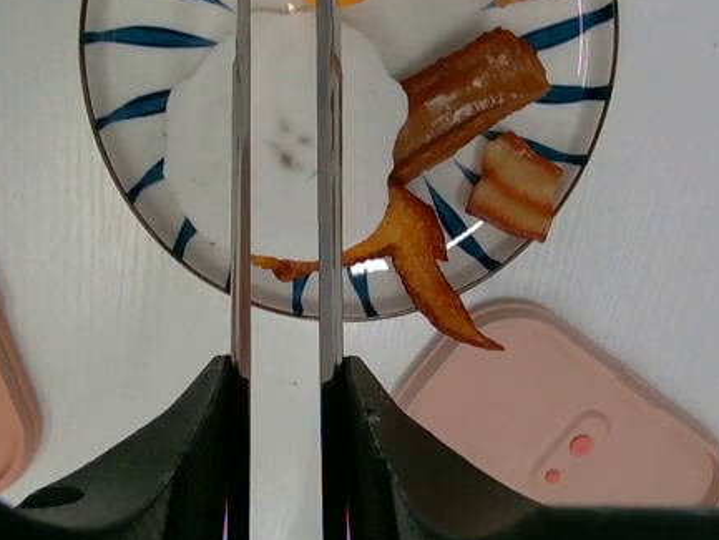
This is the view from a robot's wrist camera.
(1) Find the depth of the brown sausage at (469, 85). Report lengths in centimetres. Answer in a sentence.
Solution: Seen from the camera, the brown sausage at (469, 85) lies at a depth of 24.8 centimetres.
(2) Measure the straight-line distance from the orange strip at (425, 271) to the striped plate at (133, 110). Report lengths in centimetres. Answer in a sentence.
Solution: The straight-line distance between the orange strip at (425, 271) and the striped plate at (133, 110) is 12.9 centimetres.
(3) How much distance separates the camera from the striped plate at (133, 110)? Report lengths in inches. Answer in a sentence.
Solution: In this image, the depth of the striped plate at (133, 110) is roughly 9.5 inches.
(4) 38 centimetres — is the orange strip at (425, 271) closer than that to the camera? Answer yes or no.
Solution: yes
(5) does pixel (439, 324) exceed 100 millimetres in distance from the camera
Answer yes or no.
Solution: yes
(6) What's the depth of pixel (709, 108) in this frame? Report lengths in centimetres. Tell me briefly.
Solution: Pixel (709, 108) is at a depth of 29.4 centimetres.
